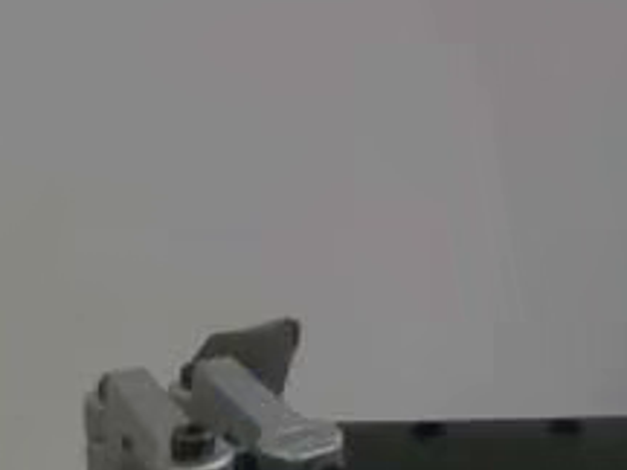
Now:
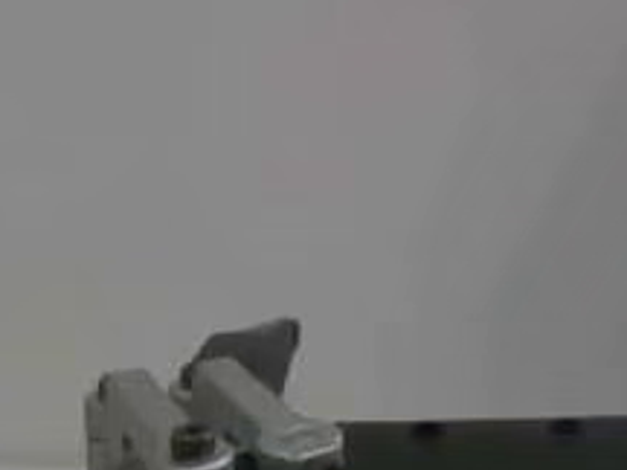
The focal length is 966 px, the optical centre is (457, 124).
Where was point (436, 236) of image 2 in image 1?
[558, 365]
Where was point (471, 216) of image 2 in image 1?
[591, 343]
